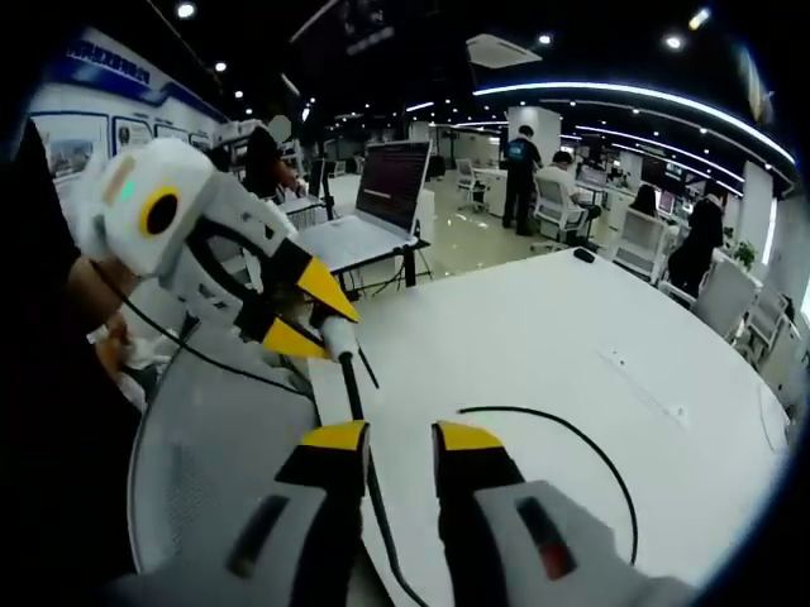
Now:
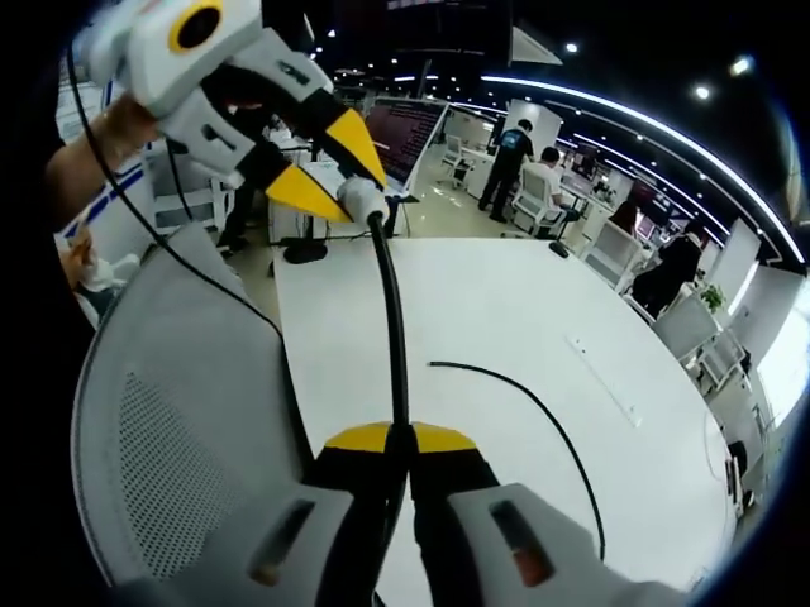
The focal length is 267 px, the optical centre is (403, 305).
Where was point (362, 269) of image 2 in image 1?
[388, 325]
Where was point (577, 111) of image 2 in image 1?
[572, 103]
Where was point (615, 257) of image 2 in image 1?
[644, 243]
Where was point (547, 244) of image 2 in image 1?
[572, 253]
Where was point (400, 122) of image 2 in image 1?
[394, 167]
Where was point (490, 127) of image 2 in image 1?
[496, 140]
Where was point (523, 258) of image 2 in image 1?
[547, 277]
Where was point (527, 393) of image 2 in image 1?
[564, 424]
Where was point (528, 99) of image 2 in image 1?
[523, 103]
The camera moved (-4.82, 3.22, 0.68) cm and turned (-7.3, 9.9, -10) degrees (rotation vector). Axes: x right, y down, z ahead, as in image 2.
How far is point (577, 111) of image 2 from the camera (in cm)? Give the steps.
In image 1: (572, 103)
Lens distortion: too large to triangulate
Depth by eye ~ 356.5 cm
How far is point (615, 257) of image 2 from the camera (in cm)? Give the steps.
In image 1: (644, 243)
Lens distortion: too large to triangulate
Depth by eye ~ 167.2 cm
